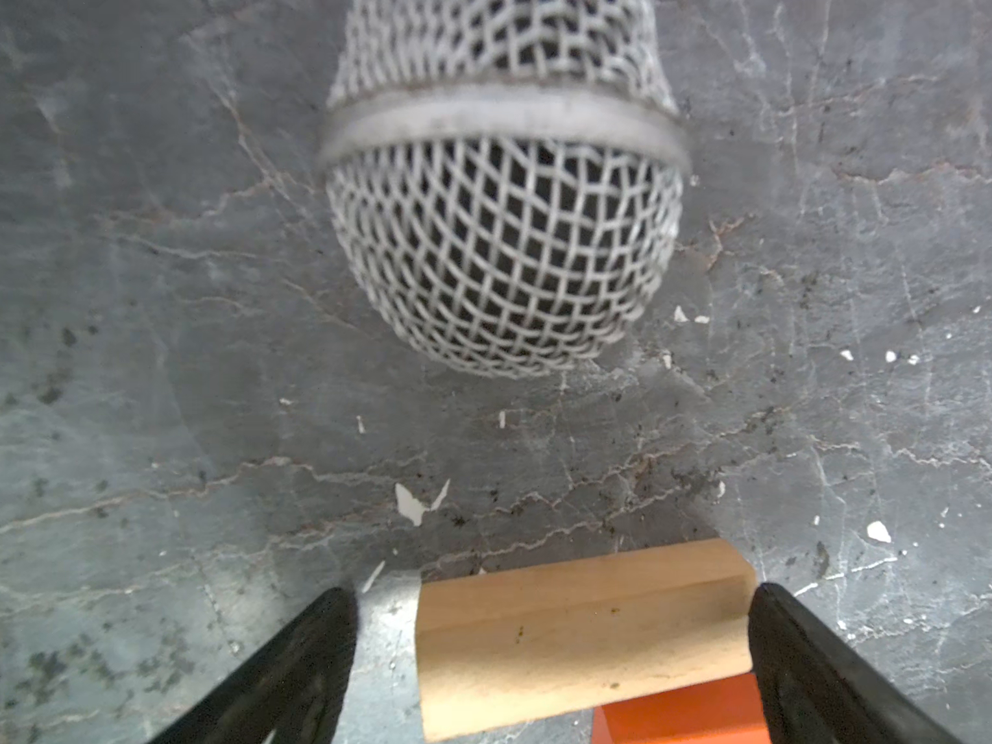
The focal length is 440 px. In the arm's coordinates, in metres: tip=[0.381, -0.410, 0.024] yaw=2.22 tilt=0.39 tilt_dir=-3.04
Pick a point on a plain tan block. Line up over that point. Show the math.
Plain tan block: at (540, 641)
Going straight down, the gripper lands at: (551, 620)
Offset right in the picture ≈ -0.004 m
Offset up in the picture ≈ -0.002 m
Picture right, in the arm's axes = (cos(yaw), sin(yaw)) = (cos(2.22), sin(2.22)) = (-0.605, 0.797)
Picture up, in the arm's axes = (-sin(yaw), cos(yaw)) = (-0.797, -0.605)
Move = offset right · picture right + offset up · picture up = -0.004 · (-0.605, 0.797) + (-0.002) · (-0.797, -0.605) = (0.004, -0.002) m
New position = tip + move = (0.381, -0.410) + (0.004, -0.002) = (0.385, -0.412) m
Distance to move = √(0.004² + (-0.002)²) = 0.004 m
Lined up before moving (within 0.02 m)? 0.004 < 0.02, so yes
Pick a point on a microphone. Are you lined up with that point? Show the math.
Microphone: at (505, 155)
Going straight down, the gripper lands at: (551, 620)
Offset right in the picture ≈ -0.013 m
Offset up in the picture ≈ 0.077 m
Picture right, in the arm's axes = (cos(yaw), sin(yaw)) = (cos(2.22), sin(2.22)) = (-0.605, 0.797)
Picture up, in the arm's axes = (-sin(yaw), cos(yaw)) = (-0.797, -0.605)
Move = offset right · picture right + offset up · picture up = -0.013 · (-0.605, 0.797) + 0.077 · (-0.797, -0.605) = (-0.054, -0.057) m
New position = tip + move = (0.381, -0.410) + (-0.054, -0.057) = (0.327, -0.467) m
Distance to move = √((-0.054)² + (-0.057)²) = 0.079 m
Lined up (within 0.02 m)? 0.079 ≥ 0.02, so no
